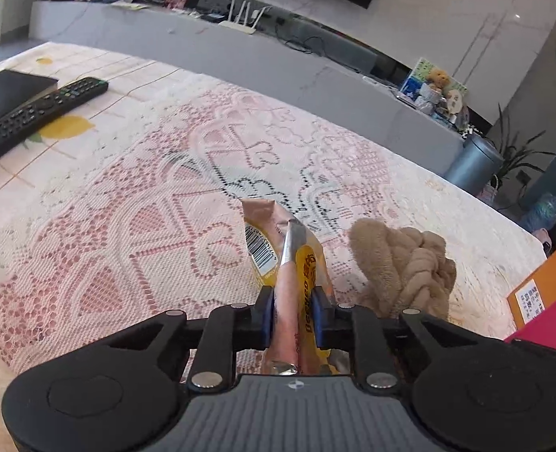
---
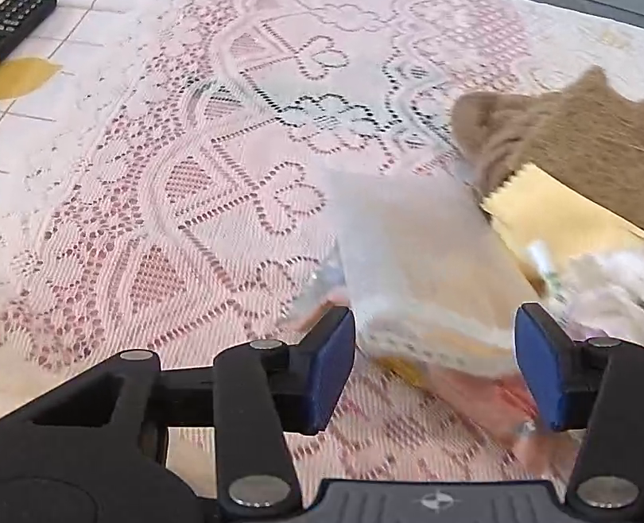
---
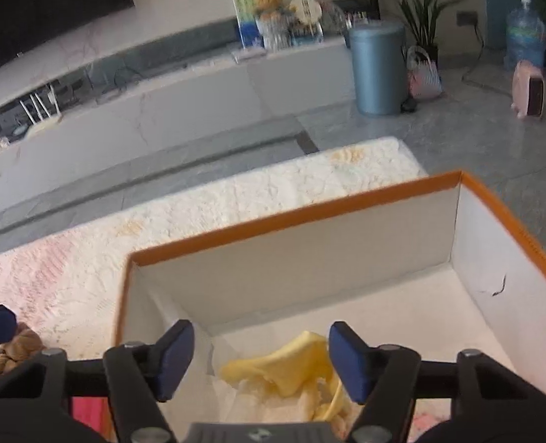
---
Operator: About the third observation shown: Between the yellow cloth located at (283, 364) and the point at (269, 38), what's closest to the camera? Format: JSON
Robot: {"answer": "yellow cloth located at (283, 364)"}
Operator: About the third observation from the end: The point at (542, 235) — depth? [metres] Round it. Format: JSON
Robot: {"answer_m": 1.3}
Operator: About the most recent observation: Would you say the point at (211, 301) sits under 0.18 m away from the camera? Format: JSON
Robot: {"answer": false}
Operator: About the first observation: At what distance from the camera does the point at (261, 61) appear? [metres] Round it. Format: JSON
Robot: {"answer_m": 1.4}
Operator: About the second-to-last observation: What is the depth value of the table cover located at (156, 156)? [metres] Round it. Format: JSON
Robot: {"answer_m": 0.3}
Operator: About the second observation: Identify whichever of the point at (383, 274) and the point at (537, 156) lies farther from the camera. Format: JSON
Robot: {"answer": "point at (537, 156)"}
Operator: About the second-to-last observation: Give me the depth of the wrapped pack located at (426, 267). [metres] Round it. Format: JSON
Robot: {"answer_m": 0.2}
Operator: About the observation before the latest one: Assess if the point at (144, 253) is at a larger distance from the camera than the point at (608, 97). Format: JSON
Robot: {"answer": true}
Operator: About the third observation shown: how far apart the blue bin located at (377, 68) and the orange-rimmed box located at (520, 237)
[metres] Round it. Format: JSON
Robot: {"answer_m": 1.3}
